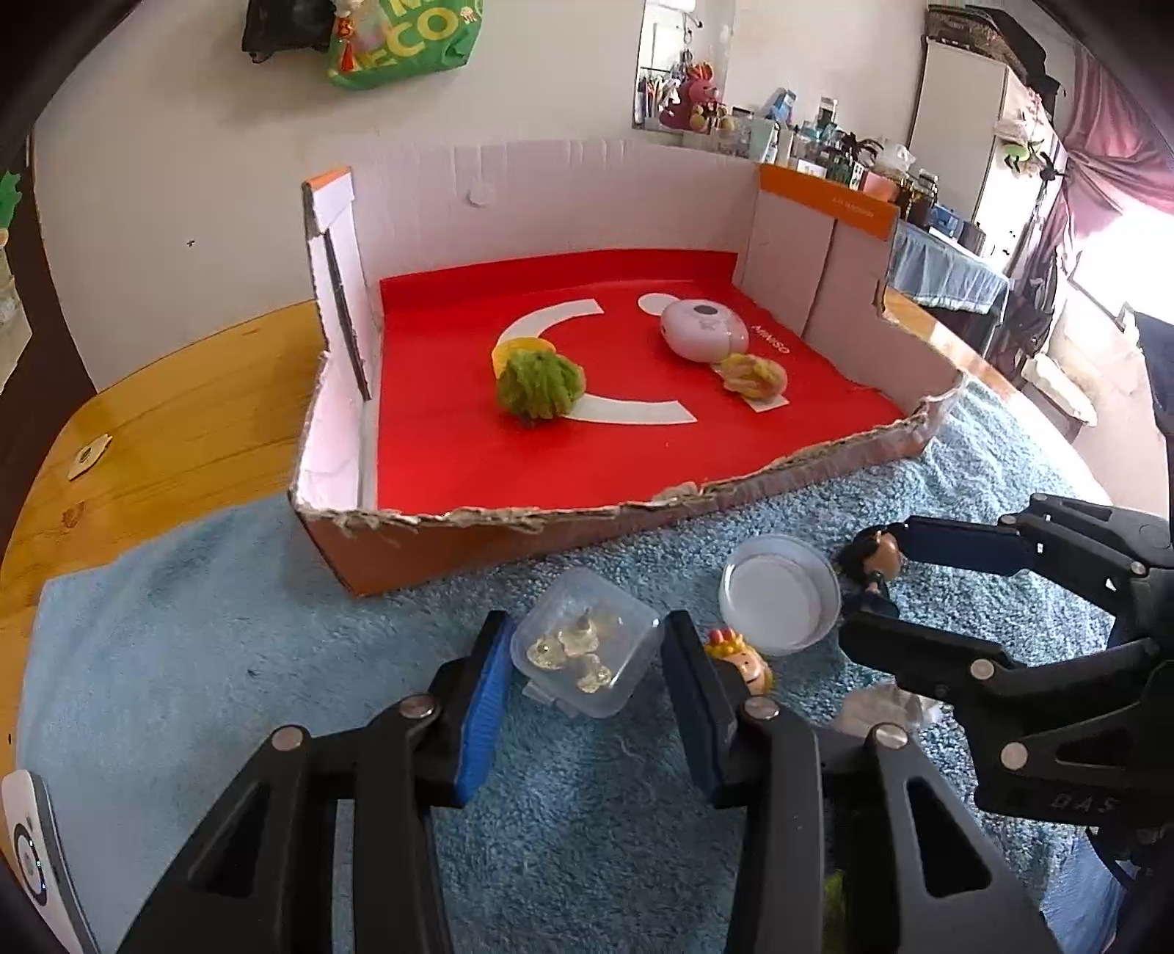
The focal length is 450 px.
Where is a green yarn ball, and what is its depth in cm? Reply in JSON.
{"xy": [540, 385], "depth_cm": 17.2}
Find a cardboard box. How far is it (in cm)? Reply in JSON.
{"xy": [813, 243], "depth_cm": 22.6}
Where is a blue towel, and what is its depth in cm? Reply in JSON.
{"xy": [560, 833], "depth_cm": 9.3}
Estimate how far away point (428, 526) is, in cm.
10.1
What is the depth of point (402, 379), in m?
0.208
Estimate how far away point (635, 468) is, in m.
0.170
